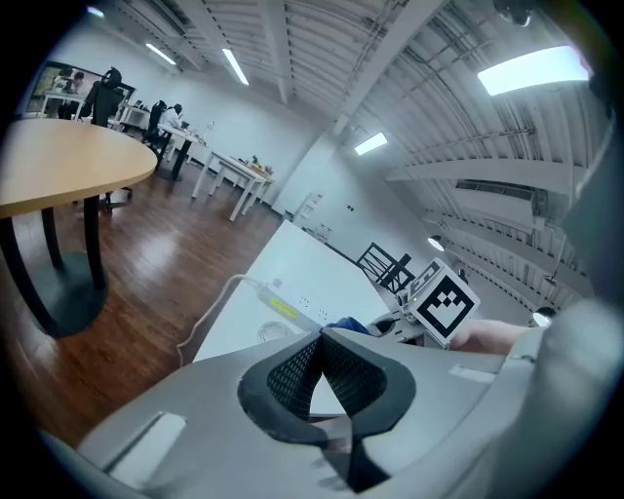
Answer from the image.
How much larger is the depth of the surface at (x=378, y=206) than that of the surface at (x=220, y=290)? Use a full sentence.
With the surface at (x=220, y=290) set to zero depth, the surface at (x=378, y=206) sits at 3.07 m.
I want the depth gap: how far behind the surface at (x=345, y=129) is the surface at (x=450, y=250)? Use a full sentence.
The surface at (x=450, y=250) sits deeper in the scene than the surface at (x=345, y=129), by 0.77 m.
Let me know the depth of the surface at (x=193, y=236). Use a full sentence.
Measured from the camera, the surface at (x=193, y=236) is 1.24 m away.
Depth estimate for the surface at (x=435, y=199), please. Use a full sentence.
From the viewpoint of this photo, the surface at (x=435, y=199) is 3.11 m away.
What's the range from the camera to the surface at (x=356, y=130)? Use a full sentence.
The range from the camera to the surface at (x=356, y=130) is 2.55 m.
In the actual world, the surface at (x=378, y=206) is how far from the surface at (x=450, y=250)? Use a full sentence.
The distance of the surface at (x=378, y=206) from the surface at (x=450, y=250) is about 2.84 m.
